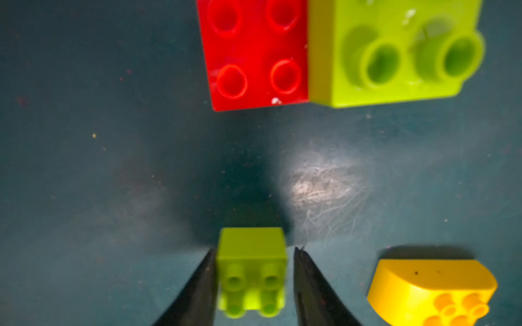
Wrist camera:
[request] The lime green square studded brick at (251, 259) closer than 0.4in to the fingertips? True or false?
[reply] false
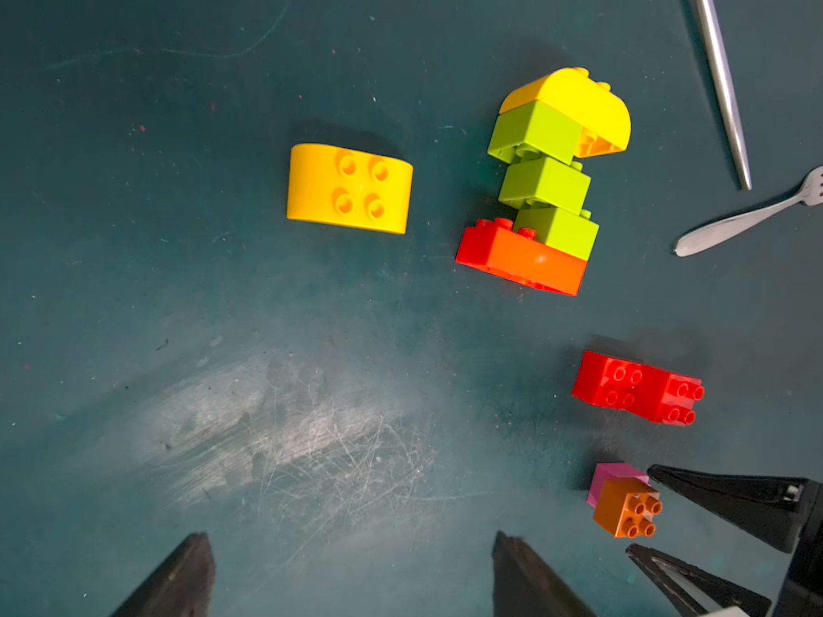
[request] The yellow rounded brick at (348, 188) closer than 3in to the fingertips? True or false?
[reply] false
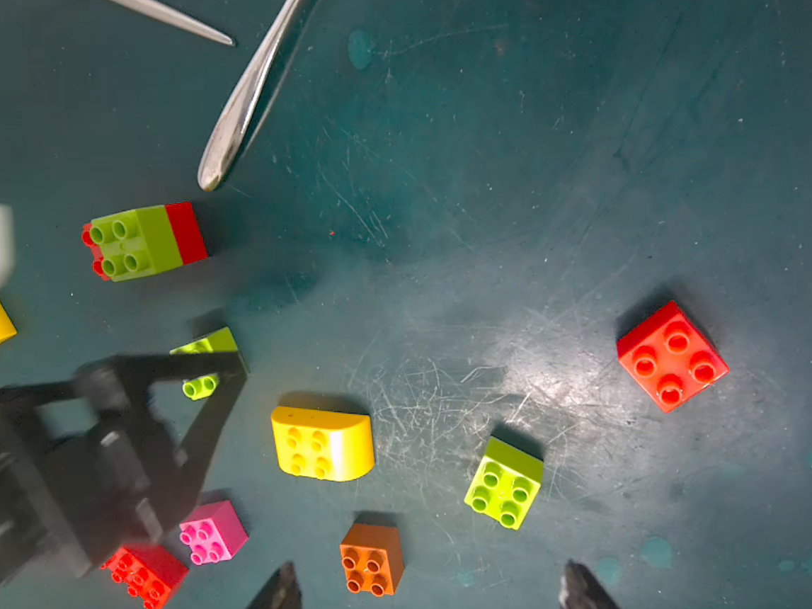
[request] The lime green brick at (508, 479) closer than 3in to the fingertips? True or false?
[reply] false
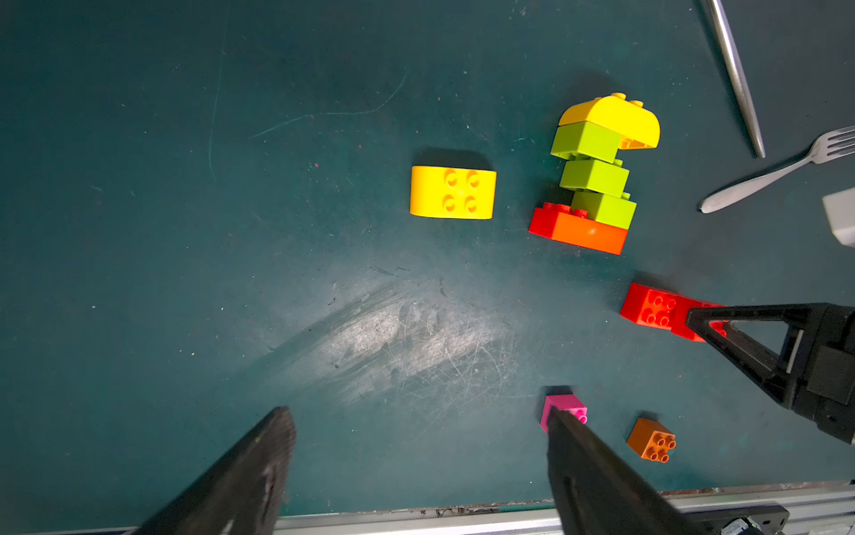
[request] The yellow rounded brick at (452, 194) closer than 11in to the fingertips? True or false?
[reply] true
